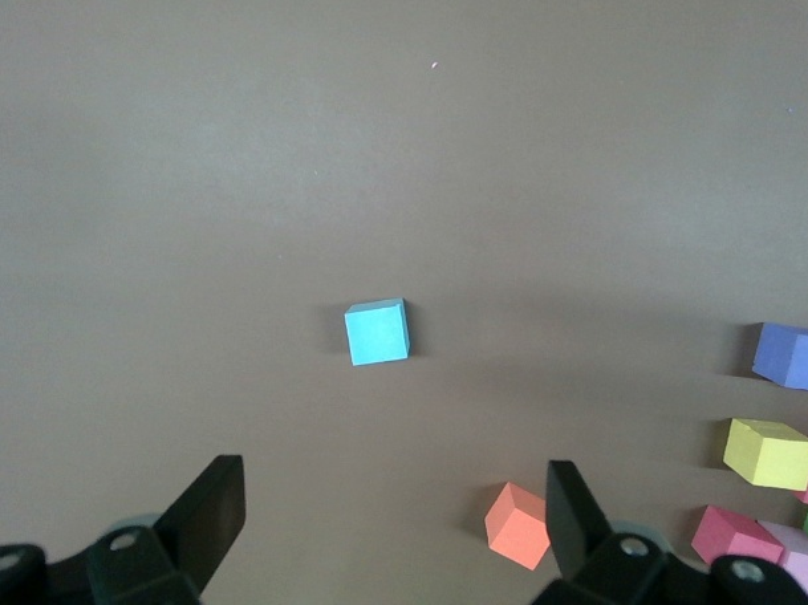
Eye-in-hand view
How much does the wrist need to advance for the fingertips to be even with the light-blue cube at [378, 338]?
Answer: Roughly 39.9 cm.
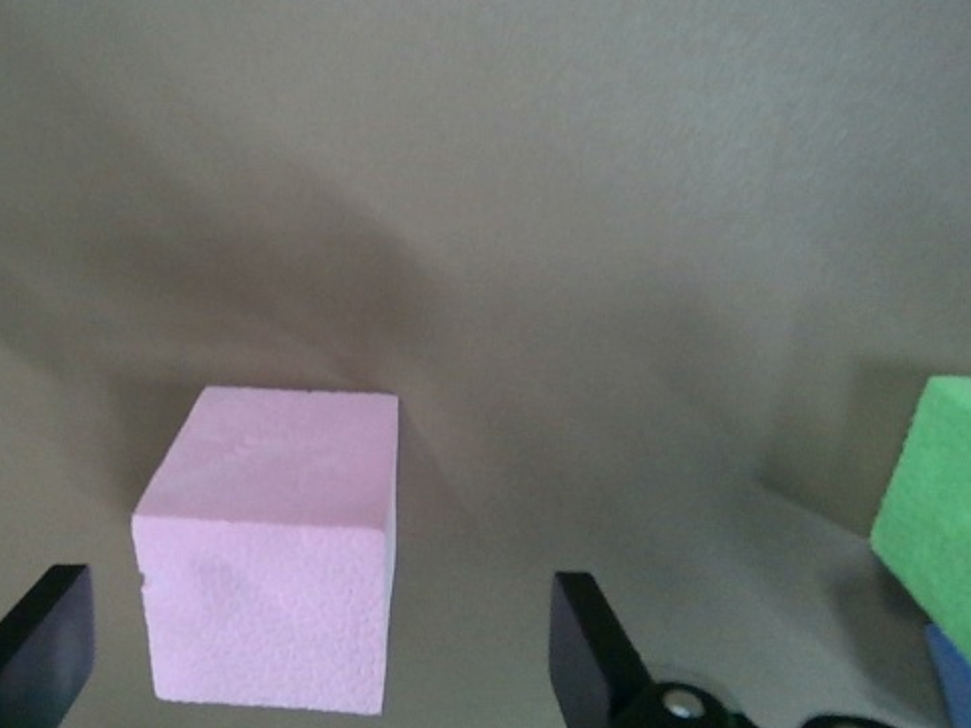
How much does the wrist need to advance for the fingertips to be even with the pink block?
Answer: Roughly 1.2 cm.
